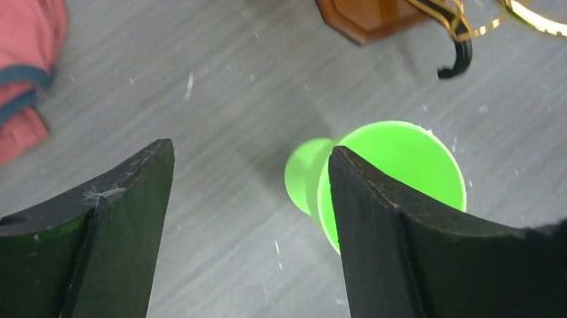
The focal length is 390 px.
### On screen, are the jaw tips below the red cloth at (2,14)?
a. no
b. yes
b

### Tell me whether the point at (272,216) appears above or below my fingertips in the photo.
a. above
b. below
b

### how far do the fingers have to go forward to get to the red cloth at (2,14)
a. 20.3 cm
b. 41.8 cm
a

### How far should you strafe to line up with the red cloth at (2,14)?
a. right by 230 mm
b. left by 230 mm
b

